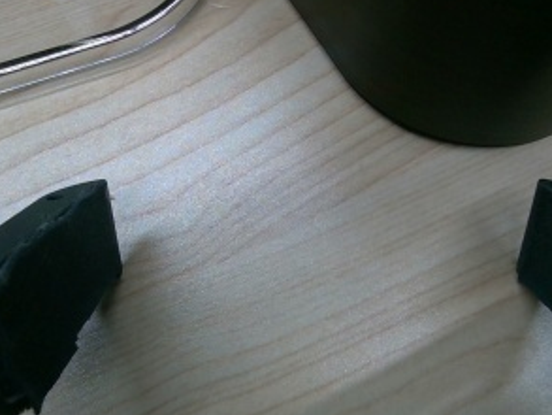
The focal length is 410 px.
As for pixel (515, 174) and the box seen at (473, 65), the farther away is pixel (515, 174).
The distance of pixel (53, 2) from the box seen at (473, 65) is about 12.7 centimeters.
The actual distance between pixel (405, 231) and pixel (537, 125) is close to 4.3 centimeters.
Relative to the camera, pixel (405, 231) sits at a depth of 10.1 centimeters.
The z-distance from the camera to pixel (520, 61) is 7.7 centimeters.
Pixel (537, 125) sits 10.0 centimeters from the camera.
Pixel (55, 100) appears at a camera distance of 11.7 centimeters.
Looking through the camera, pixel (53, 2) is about 13.2 centimeters away.
